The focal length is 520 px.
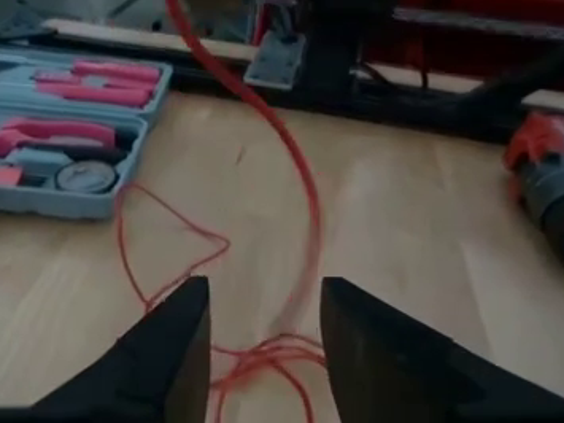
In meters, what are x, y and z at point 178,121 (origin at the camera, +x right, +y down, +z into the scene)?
(-0.099, -0.085, 0.481)

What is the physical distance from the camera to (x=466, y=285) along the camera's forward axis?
343 mm

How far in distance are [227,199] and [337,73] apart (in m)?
0.210

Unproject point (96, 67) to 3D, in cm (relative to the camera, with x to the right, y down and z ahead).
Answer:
(-18.9, -14.6, 50.2)

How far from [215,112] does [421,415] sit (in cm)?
46.7

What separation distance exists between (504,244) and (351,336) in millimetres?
335

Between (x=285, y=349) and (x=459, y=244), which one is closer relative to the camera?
(x=285, y=349)

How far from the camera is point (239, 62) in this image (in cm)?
57.4

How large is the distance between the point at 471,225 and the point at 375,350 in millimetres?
348

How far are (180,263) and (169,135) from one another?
17.3cm

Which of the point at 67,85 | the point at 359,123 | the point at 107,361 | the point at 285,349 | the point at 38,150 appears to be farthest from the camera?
the point at 359,123

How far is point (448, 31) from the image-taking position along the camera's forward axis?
1.778 metres

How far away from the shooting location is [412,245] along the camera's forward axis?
1.217 feet

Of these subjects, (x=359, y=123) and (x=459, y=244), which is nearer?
(x=459, y=244)

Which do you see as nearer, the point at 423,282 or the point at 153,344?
the point at 153,344

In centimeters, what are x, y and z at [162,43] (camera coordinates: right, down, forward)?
(-15.2, -21.3, 64.0)

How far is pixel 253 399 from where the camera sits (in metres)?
0.247

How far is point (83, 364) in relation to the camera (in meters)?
0.246

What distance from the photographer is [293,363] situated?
269 mm

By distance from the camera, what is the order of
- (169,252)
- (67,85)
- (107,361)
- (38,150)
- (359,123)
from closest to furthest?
(107,361), (169,252), (38,150), (67,85), (359,123)

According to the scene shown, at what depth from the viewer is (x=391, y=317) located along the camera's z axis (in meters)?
0.087

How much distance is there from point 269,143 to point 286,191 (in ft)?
0.259

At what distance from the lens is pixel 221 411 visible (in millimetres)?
239
